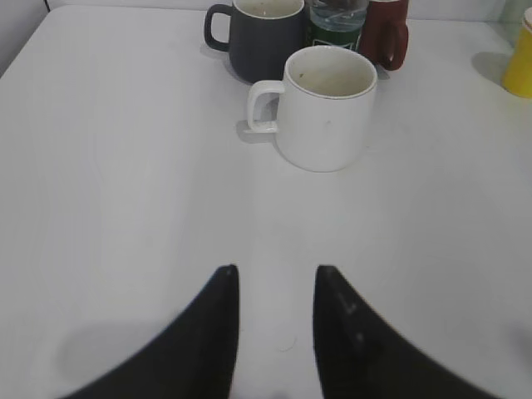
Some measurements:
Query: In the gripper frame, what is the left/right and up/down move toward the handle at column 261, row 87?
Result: Left 0.4 inches, up 1.0 inches
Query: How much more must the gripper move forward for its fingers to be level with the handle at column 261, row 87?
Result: About 10.7 inches
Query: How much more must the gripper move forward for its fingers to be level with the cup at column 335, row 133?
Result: About 10.0 inches
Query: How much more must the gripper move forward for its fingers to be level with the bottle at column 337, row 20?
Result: About 13.8 inches
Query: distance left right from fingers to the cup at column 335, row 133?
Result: Right 2.2 inches
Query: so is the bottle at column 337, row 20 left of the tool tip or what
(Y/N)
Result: N
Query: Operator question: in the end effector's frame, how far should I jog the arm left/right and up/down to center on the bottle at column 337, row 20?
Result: Right 2.6 inches, up 3.2 inches
